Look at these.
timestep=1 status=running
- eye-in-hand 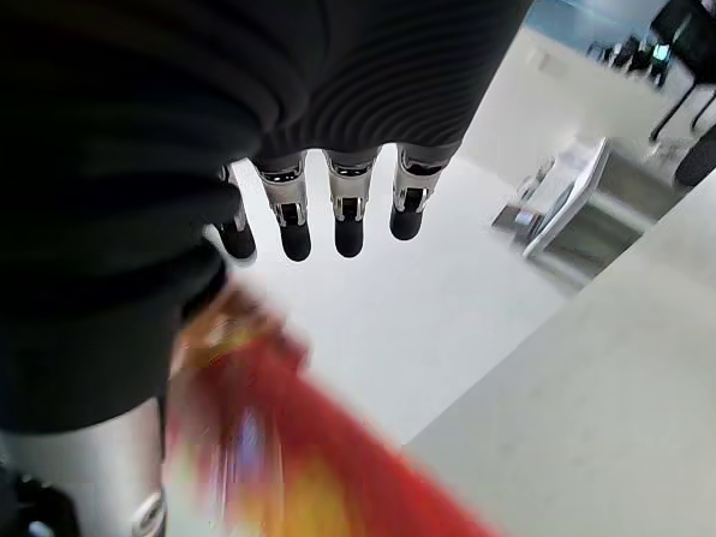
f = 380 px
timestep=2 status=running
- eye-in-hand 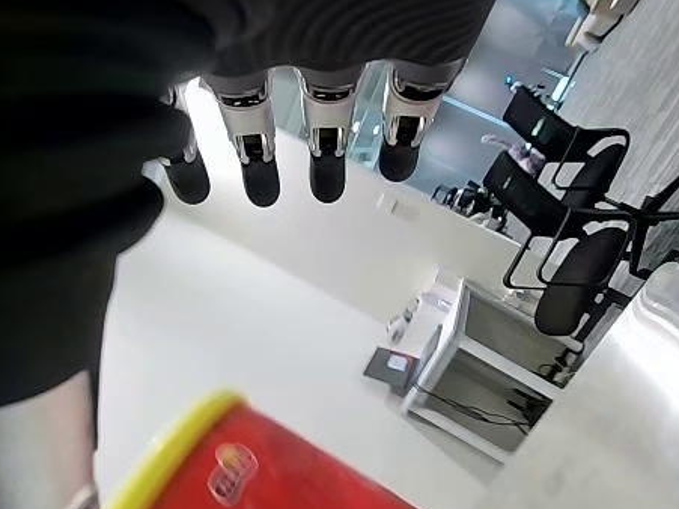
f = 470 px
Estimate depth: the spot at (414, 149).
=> 17 centimetres
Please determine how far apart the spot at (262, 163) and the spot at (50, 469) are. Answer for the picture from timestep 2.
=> 13 centimetres
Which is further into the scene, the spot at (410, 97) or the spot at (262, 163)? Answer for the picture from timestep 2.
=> The spot at (262, 163)
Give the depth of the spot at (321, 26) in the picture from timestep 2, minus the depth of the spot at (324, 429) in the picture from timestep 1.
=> -6 centimetres
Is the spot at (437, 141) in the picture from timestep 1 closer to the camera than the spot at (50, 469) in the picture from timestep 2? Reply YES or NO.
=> NO
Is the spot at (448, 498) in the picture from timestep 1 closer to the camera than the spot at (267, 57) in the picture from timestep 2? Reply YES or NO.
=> NO
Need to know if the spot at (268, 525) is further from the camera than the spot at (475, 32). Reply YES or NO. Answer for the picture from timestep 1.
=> YES
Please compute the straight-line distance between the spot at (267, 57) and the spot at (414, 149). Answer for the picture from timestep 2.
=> 10 centimetres
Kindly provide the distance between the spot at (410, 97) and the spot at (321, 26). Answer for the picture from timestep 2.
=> 6 centimetres
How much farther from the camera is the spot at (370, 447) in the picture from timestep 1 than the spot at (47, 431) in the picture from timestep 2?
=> 7 centimetres
